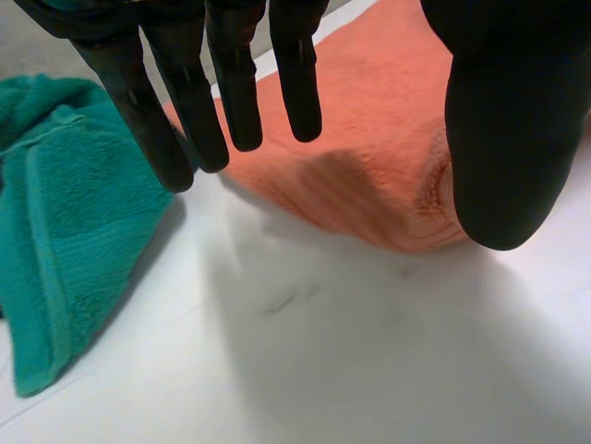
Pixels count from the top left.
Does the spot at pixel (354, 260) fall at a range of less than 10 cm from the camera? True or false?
false
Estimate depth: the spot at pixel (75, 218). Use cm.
21.1 cm
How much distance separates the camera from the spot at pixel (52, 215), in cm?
20.7 cm
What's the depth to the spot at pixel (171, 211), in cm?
27.2 cm
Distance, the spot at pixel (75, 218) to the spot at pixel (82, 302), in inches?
2.0 in
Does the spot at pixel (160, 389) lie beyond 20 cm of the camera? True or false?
false
